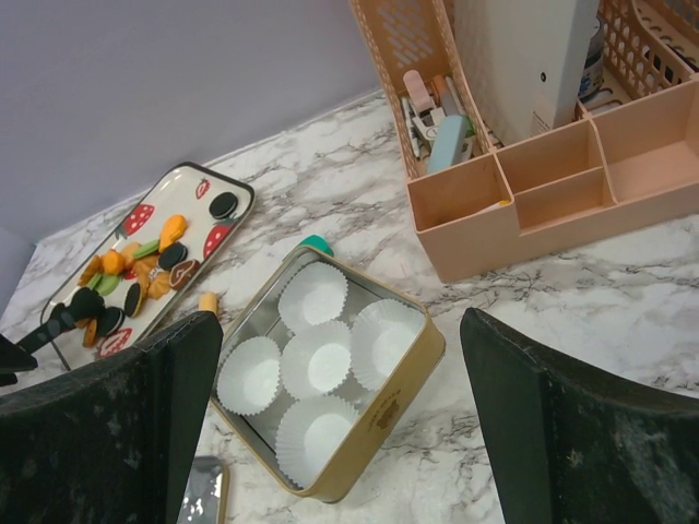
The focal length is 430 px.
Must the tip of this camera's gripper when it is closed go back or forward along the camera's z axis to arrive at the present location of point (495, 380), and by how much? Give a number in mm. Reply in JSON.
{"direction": "back", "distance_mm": 36}

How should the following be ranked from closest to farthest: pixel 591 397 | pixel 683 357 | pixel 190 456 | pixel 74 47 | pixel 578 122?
1. pixel 591 397
2. pixel 190 456
3. pixel 683 357
4. pixel 578 122
5. pixel 74 47

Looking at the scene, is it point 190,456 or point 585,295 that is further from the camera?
point 585,295

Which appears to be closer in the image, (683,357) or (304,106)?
(683,357)

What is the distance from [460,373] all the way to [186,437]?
295 millimetres

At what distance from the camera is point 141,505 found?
0.10 meters

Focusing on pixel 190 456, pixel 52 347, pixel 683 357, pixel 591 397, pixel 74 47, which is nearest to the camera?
pixel 591 397

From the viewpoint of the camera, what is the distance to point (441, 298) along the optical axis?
0.42 metres

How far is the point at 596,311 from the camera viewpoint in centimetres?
35.5

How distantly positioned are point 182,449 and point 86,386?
0.04 metres

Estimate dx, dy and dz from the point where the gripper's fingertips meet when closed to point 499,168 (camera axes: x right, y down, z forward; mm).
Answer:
(131, -102, 215)

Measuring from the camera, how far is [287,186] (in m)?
0.62

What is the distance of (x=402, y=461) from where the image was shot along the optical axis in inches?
13.98

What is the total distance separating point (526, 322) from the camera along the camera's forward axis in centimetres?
37.5

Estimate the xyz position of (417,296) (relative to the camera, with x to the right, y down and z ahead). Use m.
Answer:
(0.066, 0.032, 0.435)

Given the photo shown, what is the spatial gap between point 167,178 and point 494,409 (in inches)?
30.05

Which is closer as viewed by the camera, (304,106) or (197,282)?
(197,282)

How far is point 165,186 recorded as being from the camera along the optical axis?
0.76 meters

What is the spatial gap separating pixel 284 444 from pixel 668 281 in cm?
35.2

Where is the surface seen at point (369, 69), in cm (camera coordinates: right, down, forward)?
(2.5, -29.5, 64.1)

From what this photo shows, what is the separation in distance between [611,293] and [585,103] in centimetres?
24.1

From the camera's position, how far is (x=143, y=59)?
1.989 ft

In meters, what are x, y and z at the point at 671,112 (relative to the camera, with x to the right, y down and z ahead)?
(0.266, -0.127, 0.353)

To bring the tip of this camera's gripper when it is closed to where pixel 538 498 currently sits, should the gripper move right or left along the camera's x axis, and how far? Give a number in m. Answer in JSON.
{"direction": "right", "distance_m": 0.044}

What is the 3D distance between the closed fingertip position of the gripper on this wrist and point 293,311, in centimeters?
32.6

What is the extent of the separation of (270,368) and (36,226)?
72.6cm

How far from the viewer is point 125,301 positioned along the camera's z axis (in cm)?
61.0
